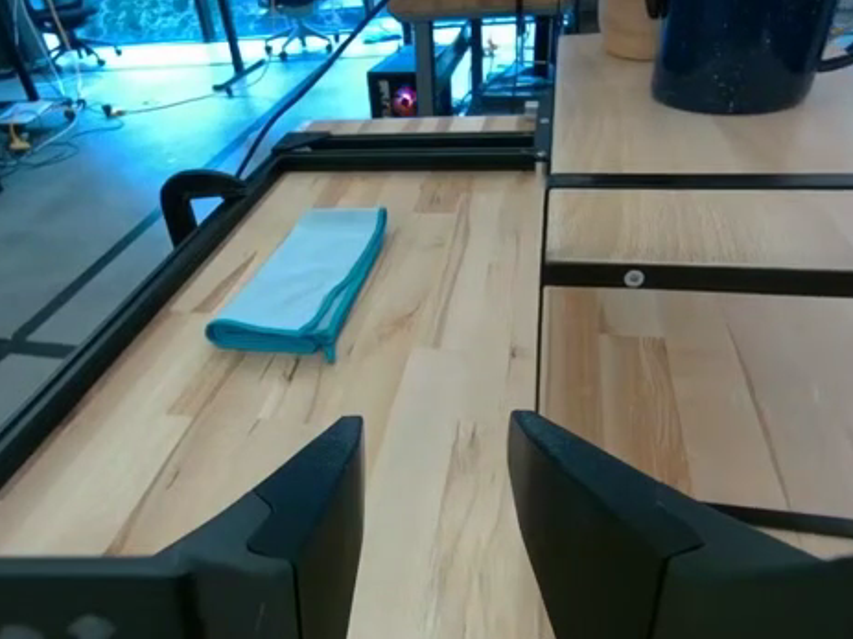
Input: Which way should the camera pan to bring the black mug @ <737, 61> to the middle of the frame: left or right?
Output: right
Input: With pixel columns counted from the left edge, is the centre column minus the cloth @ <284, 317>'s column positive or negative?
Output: positive
